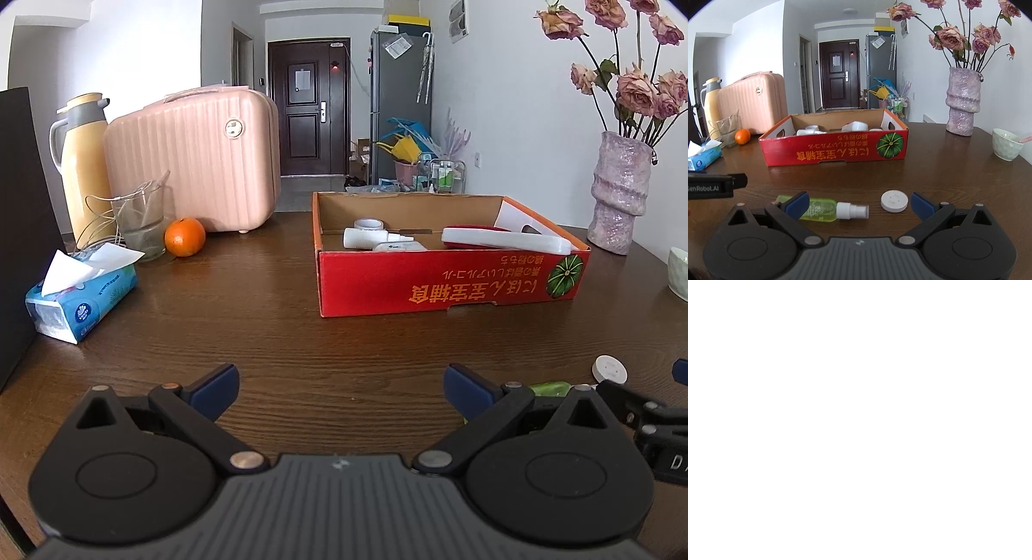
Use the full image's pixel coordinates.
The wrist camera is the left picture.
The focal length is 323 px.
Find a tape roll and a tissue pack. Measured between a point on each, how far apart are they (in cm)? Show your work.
Tape roll: pixel (369, 224), depth ≈ 47.9 cm
Tissue pack: pixel (82, 302), depth ≈ 26.5 cm
Gap across the image ≈ 34.1 cm
Depth gap = 47.9 − 26.5 = 21.4 cm
Distance = √(gap across the image² + depth gap²) = √(34.1² + 21.4²) = 40.3 cm
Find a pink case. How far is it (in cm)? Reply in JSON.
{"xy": [194, 160], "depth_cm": 43.4}
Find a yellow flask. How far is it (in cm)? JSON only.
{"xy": [84, 164], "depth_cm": 42.5}
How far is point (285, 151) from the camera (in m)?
4.453
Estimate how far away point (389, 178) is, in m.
2.927
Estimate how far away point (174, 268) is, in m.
0.415
